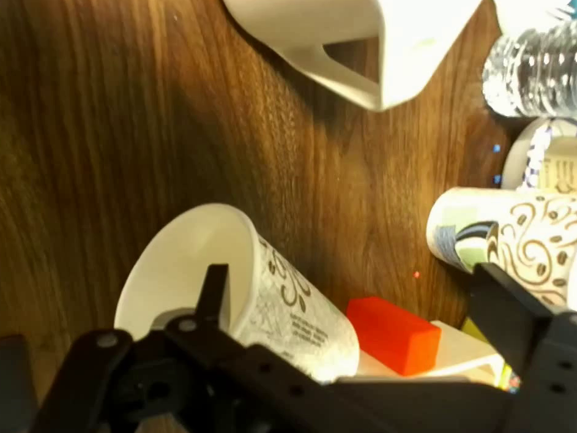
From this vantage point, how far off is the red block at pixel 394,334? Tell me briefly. About 29.1 centimetres.
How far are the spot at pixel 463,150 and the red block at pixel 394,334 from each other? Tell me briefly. About 16.2 centimetres apart.
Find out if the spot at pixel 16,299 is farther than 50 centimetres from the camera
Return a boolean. False
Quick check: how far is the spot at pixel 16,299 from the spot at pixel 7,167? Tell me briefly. Close to 6.2 centimetres.
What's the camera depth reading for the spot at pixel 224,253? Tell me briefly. 20.1 centimetres or so.
